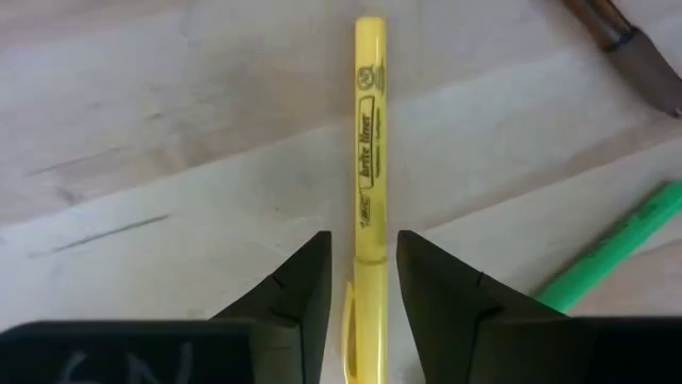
### If you number the objects in this photo along a horizontal line so that the yellow highlighter at 367,160 gets a smaller number than the brown pencil at 624,43, do you start counting from the right or left?
A. left B. right
A

### If the yellow highlighter at 367,160 were pushed straight toward the brown pencil at 624,43, which way would it move from the camera's view, right or left?
A. right B. left
A

